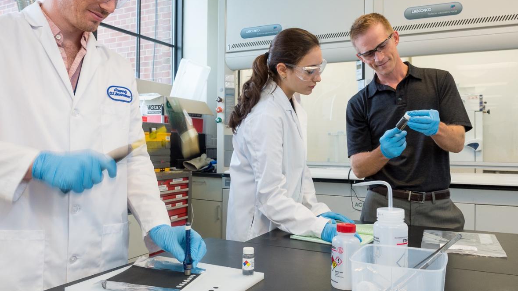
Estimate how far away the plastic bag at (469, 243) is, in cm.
131.4
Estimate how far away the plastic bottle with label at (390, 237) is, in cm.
96.7
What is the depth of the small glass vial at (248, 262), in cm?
95.5
